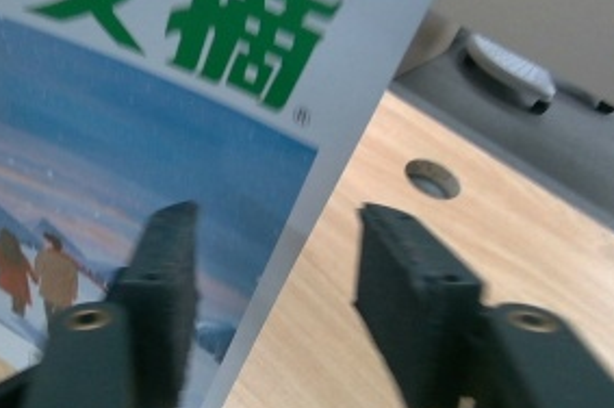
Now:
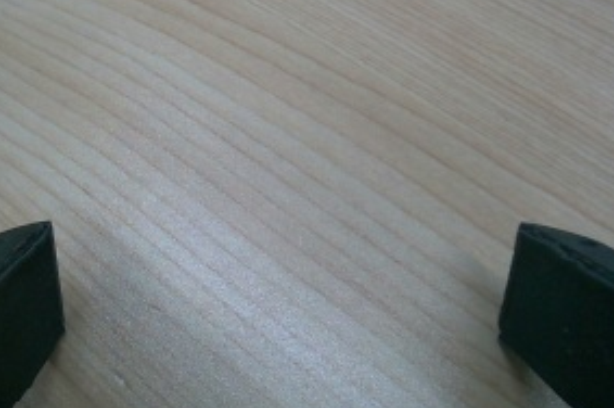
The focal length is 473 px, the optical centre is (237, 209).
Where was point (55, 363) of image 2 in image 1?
out of view
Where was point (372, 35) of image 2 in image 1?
[292, 385]
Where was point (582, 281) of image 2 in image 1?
on the gripper
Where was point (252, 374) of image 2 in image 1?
out of view
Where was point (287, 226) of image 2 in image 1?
out of view
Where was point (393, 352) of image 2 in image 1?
out of view
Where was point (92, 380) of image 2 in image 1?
out of view
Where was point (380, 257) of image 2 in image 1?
out of view
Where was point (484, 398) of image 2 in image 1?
out of view
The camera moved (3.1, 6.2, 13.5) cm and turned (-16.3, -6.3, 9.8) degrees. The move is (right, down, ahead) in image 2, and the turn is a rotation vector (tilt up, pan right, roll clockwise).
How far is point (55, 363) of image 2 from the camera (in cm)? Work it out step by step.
Same point in image 1: out of view, so can't triangulate
Estimated depth ~ 9.6 cm
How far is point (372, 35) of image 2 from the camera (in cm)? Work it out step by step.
Same point in image 1: (292, 385)
Lens distortion: small
Without the rotation = (292, 385) rotated by (16.3, 6.3, -9.8) degrees = (358, 230)
Shift in y = 230 - 35 = 195 px
Pixels from centre = 230 - 209 = 21 px
Depth = (focal length * move down - pixels from centre * move ahead) / shift = (473 * 6.2 - 21 * 13.5) / 195 = (2932.6 - 283.5) / 195 = 2649.1 / 195 = 13.6 cm
